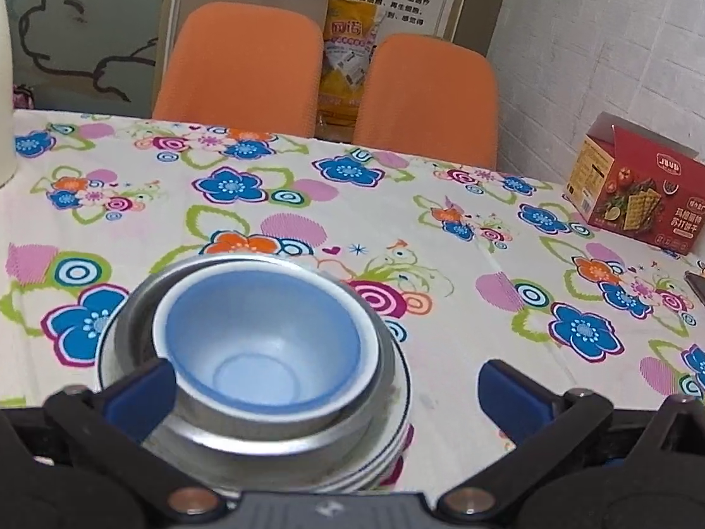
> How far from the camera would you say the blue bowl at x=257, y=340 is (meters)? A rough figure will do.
0.28 meters
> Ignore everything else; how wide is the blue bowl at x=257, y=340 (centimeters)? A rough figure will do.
11 centimeters
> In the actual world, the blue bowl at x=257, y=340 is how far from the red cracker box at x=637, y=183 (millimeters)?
601 millimeters
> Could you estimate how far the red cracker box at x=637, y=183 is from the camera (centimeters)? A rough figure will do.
59 centimeters
